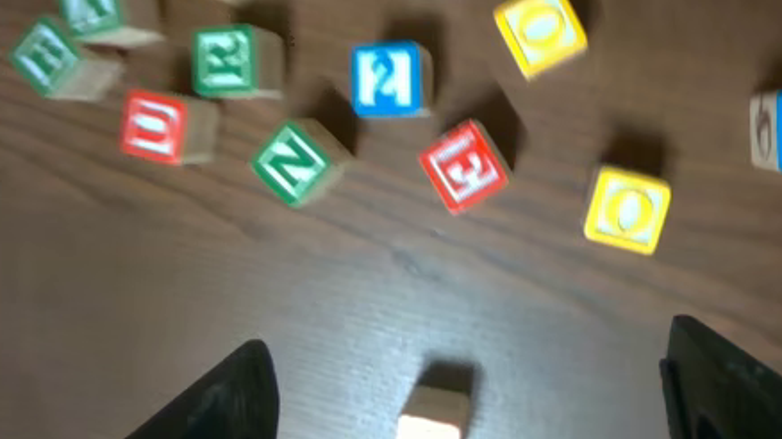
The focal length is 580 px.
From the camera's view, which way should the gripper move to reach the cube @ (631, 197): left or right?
right
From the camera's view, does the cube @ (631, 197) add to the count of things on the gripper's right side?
yes
